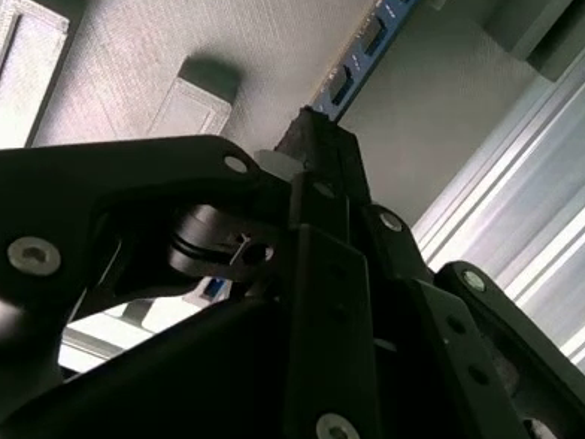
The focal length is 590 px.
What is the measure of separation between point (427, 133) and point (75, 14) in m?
0.106

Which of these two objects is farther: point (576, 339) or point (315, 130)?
point (576, 339)

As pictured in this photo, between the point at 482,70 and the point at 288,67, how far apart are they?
0.182 ft

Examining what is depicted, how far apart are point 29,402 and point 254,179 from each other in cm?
6.2

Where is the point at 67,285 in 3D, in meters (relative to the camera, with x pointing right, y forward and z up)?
(-0.028, 0.074, -0.008)

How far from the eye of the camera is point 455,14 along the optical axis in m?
0.160

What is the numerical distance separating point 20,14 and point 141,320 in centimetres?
12.5

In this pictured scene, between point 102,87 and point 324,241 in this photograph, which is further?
point 102,87

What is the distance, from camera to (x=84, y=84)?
0.552 ft

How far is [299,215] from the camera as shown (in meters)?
0.110

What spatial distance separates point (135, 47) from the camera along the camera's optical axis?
0.162m

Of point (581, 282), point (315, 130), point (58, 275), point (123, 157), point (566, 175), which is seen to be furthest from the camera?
point (581, 282)

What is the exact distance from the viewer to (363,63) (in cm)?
15.4

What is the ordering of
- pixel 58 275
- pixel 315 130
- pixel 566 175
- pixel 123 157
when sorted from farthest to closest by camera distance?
pixel 566 175, pixel 315 130, pixel 123 157, pixel 58 275

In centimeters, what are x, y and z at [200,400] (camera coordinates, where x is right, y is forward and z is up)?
(-1.1, 7.2, -2.2)

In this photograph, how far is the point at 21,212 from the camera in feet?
0.261

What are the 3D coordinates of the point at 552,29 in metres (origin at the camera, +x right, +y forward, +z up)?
(0.064, 0.143, 0.046)

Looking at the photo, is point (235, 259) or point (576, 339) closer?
point (235, 259)

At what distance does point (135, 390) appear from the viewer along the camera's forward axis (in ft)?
0.226

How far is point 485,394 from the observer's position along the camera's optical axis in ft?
0.279

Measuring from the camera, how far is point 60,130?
0.176 meters

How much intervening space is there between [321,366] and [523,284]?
164 millimetres
